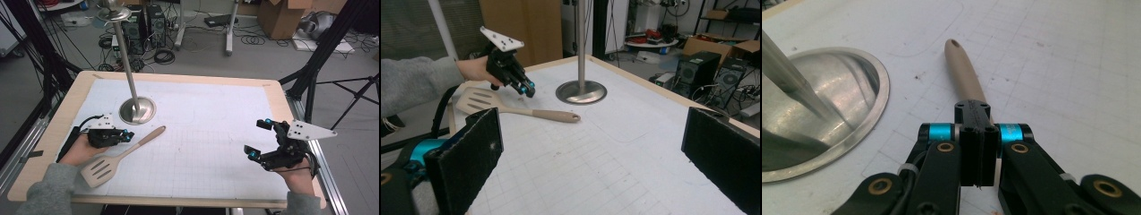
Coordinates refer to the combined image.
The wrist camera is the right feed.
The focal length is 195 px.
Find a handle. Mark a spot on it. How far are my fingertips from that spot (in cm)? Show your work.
Where the fingertips would meet: pixel (968, 120), depth ≈ 11.4 cm
Handle: pixel (965, 76), depth ≈ 17.5 cm
Ahead = object depth - fingertip depth = 17.5 - 11.4 = 6.1 cm
Right of the fingertips ≈ 0.3 cm
Down from the fingertips ≈ -3.5 cm
Total distance = sqrt(ahead^2 + right^2 + down^2) = sqrt(6.1^2 + 0.3^2 + (-3.5)^2) = 7.0 cm
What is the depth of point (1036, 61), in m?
0.208
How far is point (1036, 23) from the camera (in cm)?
25.1
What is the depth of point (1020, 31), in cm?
24.0
